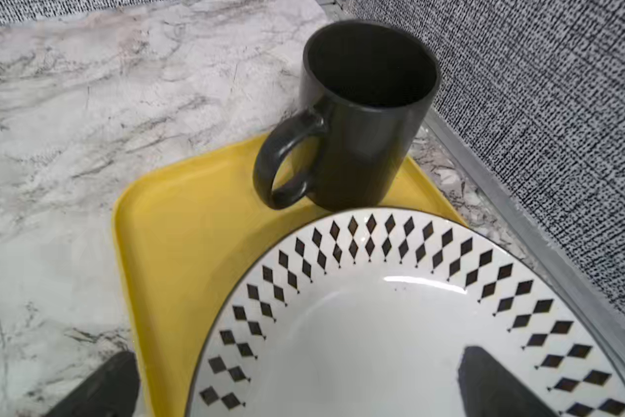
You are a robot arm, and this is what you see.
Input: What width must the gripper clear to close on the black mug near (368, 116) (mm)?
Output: To fit around the black mug near (368, 116), the fingers should spread 71 mm.
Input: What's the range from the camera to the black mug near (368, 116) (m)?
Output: The black mug near (368, 116) appears at a camera distance of 0.18 m.
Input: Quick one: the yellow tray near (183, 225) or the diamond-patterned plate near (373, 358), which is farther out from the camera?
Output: Seen from the camera, of the diamond-patterned plate near (373, 358) and the yellow tray near (183, 225) the further one is the yellow tray.
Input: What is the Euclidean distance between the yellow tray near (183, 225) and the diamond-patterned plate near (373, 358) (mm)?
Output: The straight-line distance between the yellow tray near (183, 225) and the diamond-patterned plate near (373, 358) is 146 mm.
